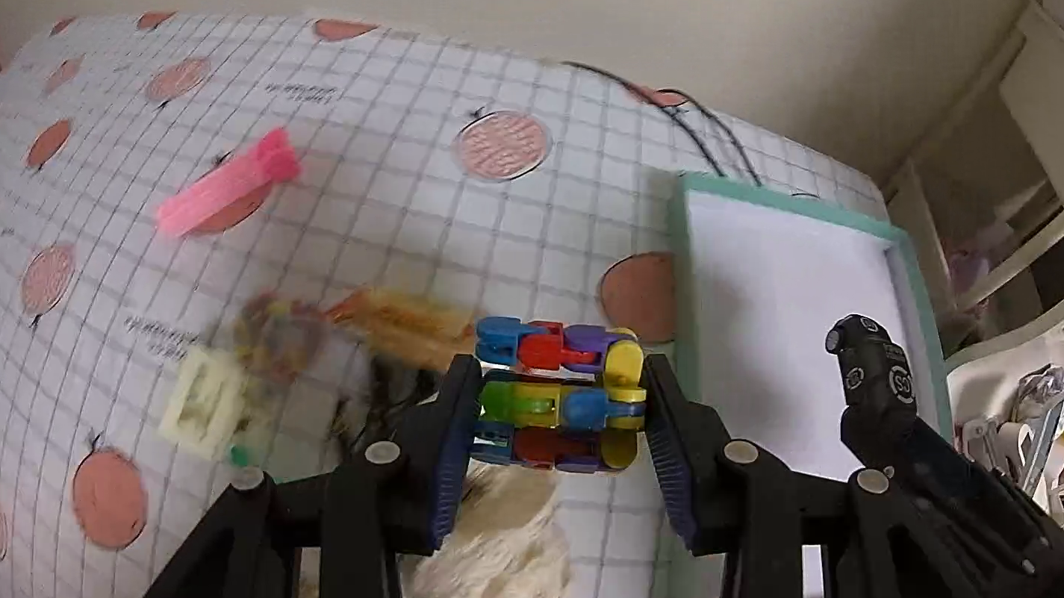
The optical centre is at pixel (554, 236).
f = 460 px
Report the vector from the camera to the multicoloured link toy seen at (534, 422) as three numbers in millimeters, with axes x forward, y right, z up.
(98, -5, -39)
Measured from the camera, what are the coordinates of the pink clip along x forward, y right, z up? Please use millimeters.
(244, -179, 54)
